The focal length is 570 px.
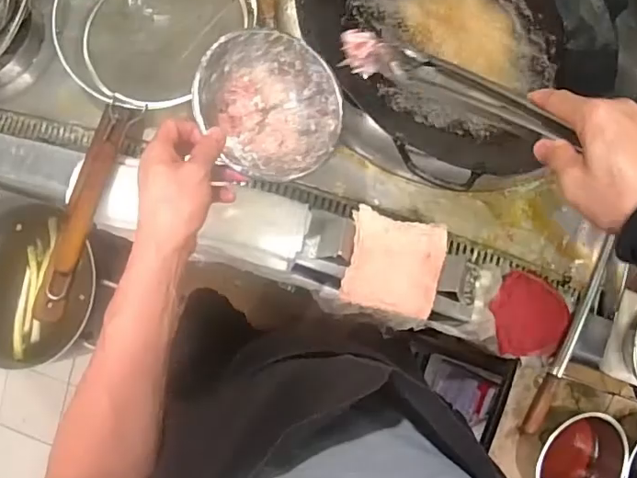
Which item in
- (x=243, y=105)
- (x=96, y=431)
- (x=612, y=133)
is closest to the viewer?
(x=612, y=133)

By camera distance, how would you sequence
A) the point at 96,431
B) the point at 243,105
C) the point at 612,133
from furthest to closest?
the point at 243,105 → the point at 96,431 → the point at 612,133

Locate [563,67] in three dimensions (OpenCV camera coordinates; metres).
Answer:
(0.365, -0.260, 0.759)

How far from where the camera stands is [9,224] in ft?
3.110

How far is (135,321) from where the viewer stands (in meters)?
0.449

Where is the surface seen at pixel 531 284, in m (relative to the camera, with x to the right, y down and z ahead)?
(0.305, 0.057, 0.765)

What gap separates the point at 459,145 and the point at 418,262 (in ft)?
0.549

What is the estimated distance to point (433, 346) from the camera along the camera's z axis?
3.508ft

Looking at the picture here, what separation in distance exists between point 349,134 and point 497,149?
216 mm

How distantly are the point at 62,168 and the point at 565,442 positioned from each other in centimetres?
89.8

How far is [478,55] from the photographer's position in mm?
729

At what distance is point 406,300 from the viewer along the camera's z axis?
731 millimetres

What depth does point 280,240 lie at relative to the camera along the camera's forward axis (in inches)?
28.38

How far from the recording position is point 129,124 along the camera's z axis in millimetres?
742

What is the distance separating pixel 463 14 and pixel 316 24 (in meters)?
0.209

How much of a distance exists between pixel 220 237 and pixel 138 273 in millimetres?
266

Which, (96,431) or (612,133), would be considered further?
(96,431)

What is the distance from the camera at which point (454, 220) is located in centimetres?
83.5

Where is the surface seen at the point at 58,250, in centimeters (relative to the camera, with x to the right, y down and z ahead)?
(-32.1, 0.9, 64.9)

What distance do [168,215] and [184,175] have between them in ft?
0.135

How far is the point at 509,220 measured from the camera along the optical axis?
845 mm
